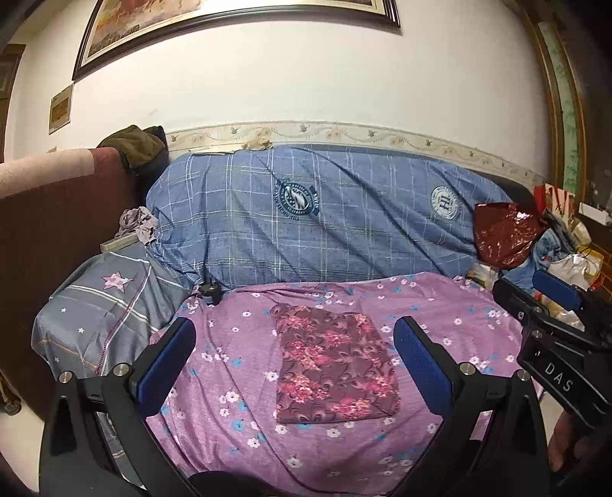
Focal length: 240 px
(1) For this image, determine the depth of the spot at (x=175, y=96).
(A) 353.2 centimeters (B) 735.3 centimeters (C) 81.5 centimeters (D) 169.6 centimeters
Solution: (C)
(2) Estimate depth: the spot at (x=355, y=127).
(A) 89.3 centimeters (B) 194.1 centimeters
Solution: (A)
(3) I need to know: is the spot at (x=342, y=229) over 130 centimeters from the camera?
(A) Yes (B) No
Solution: (B)
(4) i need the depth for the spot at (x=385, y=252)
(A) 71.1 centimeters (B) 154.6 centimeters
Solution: (A)
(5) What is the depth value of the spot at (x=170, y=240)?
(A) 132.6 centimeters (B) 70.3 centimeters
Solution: (B)
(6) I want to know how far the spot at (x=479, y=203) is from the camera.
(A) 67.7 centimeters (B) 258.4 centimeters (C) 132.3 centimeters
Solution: (A)
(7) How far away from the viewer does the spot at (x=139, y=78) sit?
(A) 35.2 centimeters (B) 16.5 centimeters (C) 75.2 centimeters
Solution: (C)
